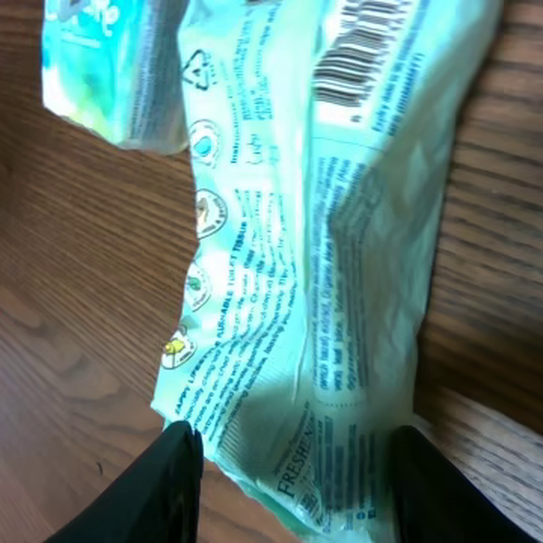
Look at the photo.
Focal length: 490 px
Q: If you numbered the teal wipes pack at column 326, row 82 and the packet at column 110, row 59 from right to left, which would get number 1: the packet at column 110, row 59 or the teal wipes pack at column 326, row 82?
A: the teal wipes pack
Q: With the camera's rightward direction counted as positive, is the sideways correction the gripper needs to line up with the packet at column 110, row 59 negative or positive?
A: negative
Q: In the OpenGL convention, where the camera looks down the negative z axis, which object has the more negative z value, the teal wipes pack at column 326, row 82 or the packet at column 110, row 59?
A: the packet
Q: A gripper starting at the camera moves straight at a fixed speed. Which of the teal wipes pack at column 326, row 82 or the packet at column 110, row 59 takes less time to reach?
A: the teal wipes pack
